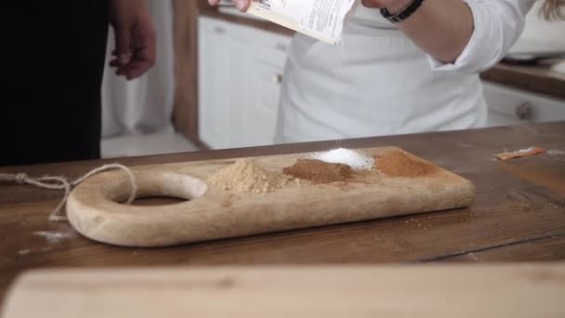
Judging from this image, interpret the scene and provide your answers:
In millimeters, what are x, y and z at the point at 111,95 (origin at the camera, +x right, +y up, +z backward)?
(-921, 344, -3049)

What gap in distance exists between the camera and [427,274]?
280 mm

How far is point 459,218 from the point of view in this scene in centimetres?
60

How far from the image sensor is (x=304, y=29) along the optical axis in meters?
0.67

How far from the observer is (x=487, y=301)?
0.86 feet

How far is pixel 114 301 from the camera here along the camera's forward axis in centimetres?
26

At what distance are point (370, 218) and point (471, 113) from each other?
0.62m

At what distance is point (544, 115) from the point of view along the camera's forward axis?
1330 millimetres

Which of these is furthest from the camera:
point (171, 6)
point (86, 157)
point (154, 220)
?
point (171, 6)

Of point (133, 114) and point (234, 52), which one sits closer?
point (234, 52)

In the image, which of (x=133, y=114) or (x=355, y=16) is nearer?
(x=355, y=16)

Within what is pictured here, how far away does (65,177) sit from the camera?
0.67 metres

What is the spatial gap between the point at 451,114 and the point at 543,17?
0.74 meters

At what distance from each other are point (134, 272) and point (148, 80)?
118 inches

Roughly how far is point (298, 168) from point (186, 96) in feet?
8.35

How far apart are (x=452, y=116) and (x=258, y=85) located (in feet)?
4.37

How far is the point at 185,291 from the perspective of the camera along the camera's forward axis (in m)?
0.26

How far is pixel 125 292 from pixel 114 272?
17 mm

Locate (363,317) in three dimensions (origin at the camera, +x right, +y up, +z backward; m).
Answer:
(0.04, -0.07, -0.25)

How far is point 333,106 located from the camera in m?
1.11

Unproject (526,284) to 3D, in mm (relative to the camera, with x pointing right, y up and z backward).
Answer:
(117, -60, -271)

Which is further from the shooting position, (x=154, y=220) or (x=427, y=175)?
(x=427, y=175)

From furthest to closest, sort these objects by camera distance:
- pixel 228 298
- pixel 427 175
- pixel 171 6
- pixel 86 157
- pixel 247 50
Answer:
1. pixel 171 6
2. pixel 247 50
3. pixel 86 157
4. pixel 427 175
5. pixel 228 298
